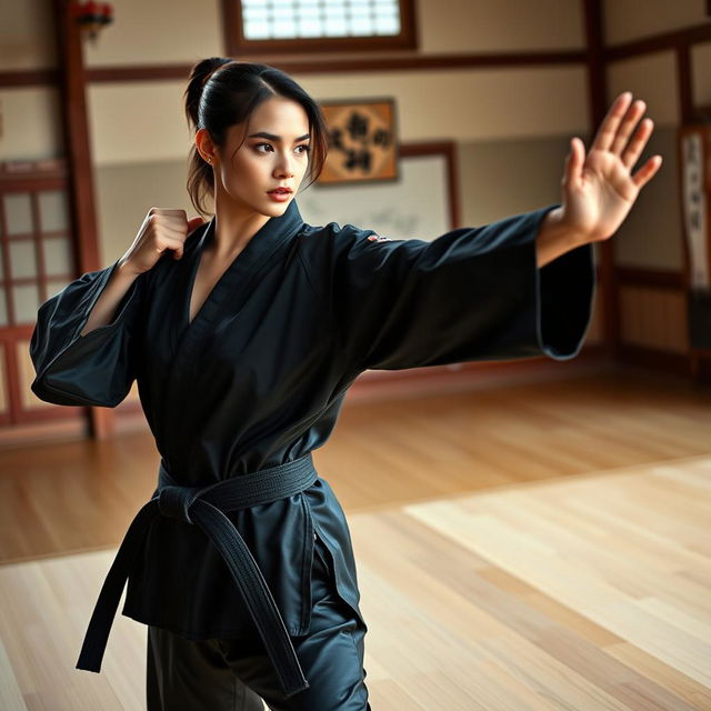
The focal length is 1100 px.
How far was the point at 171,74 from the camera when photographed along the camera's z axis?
6406 millimetres

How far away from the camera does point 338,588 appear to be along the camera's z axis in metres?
1.72

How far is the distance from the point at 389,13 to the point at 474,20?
21.7 inches

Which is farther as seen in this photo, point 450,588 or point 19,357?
point 19,357

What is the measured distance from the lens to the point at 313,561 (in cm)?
173

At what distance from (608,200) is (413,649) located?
198cm

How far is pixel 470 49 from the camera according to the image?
6.96 m

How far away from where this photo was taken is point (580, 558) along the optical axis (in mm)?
3666

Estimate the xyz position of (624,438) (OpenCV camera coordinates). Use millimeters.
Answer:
(1328, 408, 5430)

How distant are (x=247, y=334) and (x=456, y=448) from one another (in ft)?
12.8

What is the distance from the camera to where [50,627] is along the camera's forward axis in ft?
11.1

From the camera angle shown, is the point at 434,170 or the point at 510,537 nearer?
the point at 510,537

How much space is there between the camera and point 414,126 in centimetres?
693

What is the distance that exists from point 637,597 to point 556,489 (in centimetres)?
132

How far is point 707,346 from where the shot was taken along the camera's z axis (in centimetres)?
642

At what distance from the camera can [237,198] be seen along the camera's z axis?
1.73 metres

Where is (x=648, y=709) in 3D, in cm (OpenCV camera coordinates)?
(68, 82, 255)

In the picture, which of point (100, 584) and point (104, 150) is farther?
point (104, 150)

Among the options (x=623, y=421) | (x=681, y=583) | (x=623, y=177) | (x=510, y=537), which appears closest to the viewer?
(x=623, y=177)

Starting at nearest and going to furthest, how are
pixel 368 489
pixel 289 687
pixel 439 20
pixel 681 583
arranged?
1. pixel 289 687
2. pixel 681 583
3. pixel 368 489
4. pixel 439 20

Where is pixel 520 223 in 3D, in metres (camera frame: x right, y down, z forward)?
(0.20, -0.16, 1.36)

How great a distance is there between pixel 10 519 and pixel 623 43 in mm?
4796

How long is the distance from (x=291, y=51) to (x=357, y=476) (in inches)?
114
